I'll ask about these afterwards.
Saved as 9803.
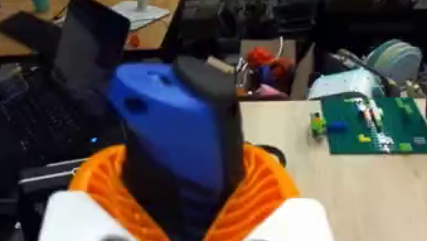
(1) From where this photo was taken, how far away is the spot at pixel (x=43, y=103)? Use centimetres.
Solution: 93
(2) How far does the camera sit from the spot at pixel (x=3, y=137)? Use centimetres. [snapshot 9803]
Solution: 88
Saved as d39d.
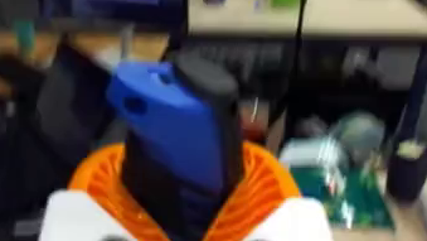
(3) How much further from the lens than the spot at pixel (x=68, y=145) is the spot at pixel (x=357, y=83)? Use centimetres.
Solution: 152
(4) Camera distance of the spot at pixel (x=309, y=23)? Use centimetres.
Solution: 230
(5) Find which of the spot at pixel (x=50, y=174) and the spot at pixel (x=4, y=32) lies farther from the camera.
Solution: spot at pixel (x=4, y=32)
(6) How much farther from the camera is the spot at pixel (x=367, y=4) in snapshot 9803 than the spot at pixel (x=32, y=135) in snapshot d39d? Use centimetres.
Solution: 158
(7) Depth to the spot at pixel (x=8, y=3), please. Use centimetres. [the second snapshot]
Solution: 340
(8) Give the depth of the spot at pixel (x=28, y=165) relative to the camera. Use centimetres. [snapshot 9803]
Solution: 79
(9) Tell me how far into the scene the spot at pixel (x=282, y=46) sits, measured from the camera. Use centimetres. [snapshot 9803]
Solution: 133
